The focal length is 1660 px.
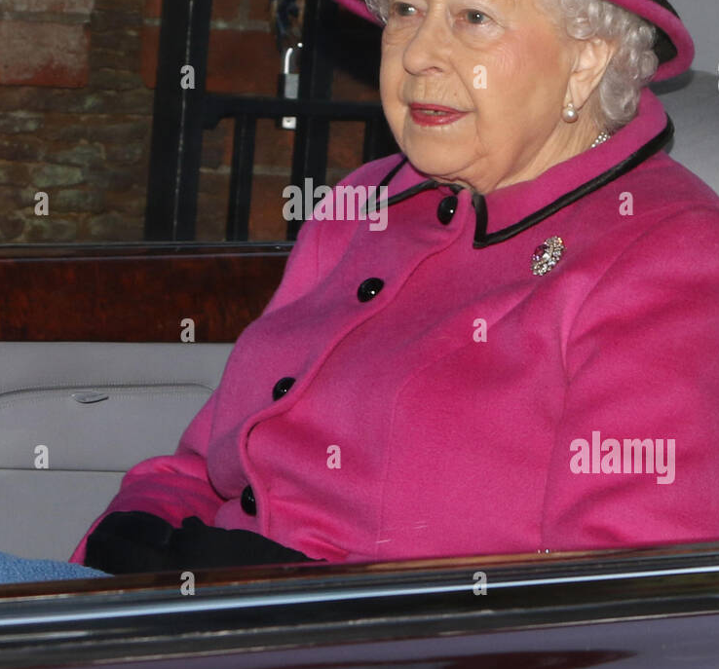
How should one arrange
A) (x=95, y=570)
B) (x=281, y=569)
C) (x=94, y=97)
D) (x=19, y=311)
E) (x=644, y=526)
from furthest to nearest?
(x=94, y=97)
(x=19, y=311)
(x=95, y=570)
(x=644, y=526)
(x=281, y=569)

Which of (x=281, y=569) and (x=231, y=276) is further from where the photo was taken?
(x=231, y=276)

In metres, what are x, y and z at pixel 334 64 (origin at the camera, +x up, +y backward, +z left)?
(0.60, -3.70, 0.06)

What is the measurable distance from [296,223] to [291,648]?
9.06ft

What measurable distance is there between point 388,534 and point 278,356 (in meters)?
0.30

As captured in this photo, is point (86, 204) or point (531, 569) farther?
point (86, 204)

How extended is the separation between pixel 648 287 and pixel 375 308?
0.30 m

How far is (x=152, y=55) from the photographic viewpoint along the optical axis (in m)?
3.60

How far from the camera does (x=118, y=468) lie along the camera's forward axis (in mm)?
2191

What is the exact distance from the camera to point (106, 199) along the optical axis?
3646 millimetres

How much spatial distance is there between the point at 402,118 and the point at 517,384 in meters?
0.32

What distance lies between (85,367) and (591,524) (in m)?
0.97

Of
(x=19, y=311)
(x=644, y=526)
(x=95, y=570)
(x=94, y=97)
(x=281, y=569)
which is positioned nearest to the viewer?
(x=281, y=569)

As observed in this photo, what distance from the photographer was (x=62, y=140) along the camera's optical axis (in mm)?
3584

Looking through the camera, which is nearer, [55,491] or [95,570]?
[95,570]

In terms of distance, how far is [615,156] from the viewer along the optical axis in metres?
1.65

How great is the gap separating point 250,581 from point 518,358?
0.58 meters

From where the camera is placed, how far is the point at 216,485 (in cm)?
180

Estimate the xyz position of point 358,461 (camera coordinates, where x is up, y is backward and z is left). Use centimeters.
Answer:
(-12, -160, 0)

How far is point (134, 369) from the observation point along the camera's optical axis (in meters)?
2.20

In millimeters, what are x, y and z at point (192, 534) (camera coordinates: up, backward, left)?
(-200, -1679, 168)

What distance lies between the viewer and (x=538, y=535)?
1.50m

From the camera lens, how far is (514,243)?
5.43 feet
